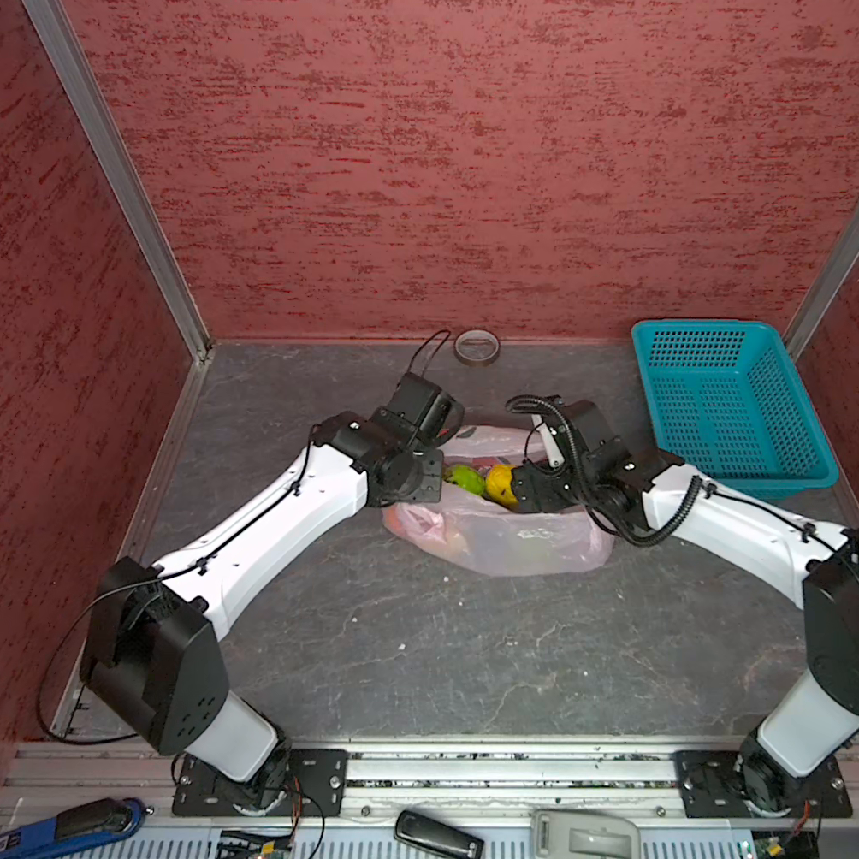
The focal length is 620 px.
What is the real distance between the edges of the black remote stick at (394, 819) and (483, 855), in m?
0.110
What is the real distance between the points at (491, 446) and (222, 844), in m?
0.569
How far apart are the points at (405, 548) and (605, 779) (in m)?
0.409
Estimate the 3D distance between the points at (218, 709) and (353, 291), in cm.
82.6
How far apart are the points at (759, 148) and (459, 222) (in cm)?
48.3
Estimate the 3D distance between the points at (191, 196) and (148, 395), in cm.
35.2
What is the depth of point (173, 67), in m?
0.864
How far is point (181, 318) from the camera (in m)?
1.200
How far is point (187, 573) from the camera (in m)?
0.452
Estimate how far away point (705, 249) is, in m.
1.105
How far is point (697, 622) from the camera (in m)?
0.893
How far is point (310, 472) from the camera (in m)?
0.543
